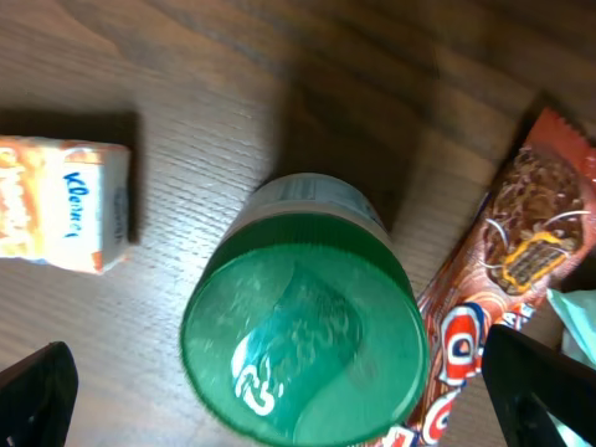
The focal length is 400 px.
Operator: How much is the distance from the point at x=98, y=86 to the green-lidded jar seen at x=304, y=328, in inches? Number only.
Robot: 5
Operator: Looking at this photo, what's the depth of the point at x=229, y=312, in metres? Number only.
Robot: 0.10
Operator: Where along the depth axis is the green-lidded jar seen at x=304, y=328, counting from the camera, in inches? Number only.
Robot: 4
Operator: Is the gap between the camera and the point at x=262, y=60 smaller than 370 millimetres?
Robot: Yes
